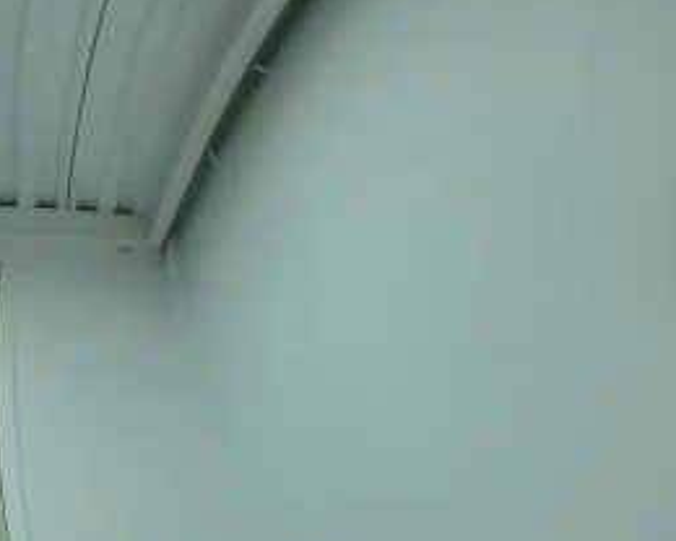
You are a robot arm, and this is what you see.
the spot at 349,290 range from camera ... 1.14 m.
camera range to the spot at 71,329 ... 1.89 m.
lens-to-spot at 105,230 distance ... 2.30 m.
farther of the spot at 133,282 and the spot at 539,347 ... The spot at 133,282.
the spot at 32,469 camera range ... 1.41 m.
